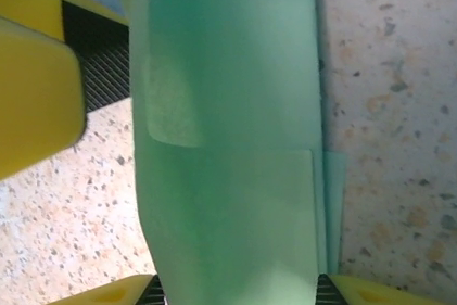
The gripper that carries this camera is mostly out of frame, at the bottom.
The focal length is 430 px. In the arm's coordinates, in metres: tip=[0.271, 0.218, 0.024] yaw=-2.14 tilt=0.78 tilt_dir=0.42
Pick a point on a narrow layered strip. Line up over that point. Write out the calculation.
Narrow layered strip: pixel (232, 90)
Spot straight below the gripper: (281, 273)
Offset right in the image ≈ -0.012 m
Offset up in the image ≈ 0.045 m
Image right, in the arm's axes = (cos(yaw), sin(yaw)) = (cos(-2.14), sin(-2.14)) = (-0.539, -0.842)
Image up, in the arm's axes = (-sin(yaw), cos(yaw)) = (0.842, -0.539)
Move = offset right * image right + offset up * image up = -0.012 * (-0.539, -0.842) + 0.045 * (0.842, -0.539) = (0.044, -0.014) m
Goal = tip + move = (0.271, 0.218) + (0.044, -0.014) = (0.315, 0.204) m
Distance to move = sqrt(0.044^2 + (-0.014)^2) = 0.046 m
Lined up before the move (within 0.02 m)? 0.046 >= 0.02, so no
